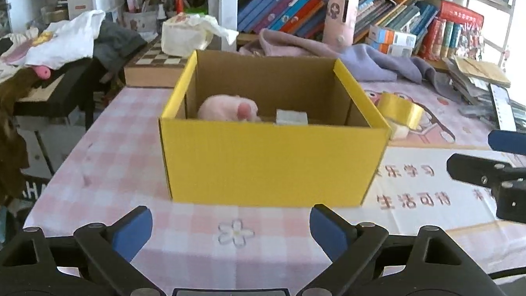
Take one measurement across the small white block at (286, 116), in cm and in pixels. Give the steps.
True span ≈ 5.1 cm
Endpoints: (275, 116), (307, 118)
Apparent span = √((307 - 275)² + (118 - 116)²) = 32 px
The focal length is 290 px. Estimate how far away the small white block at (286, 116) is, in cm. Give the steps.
Depth = focal length · true span / apparent span = 290 · 5.1 / 32 = 46.2 cm
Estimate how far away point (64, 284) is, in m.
0.058
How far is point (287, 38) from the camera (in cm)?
67.3
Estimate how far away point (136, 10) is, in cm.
85.0
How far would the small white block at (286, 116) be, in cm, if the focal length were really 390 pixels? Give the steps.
Depth = focal length · true span / apparent span = 390 · 5.1 / 32 = 62.2 cm
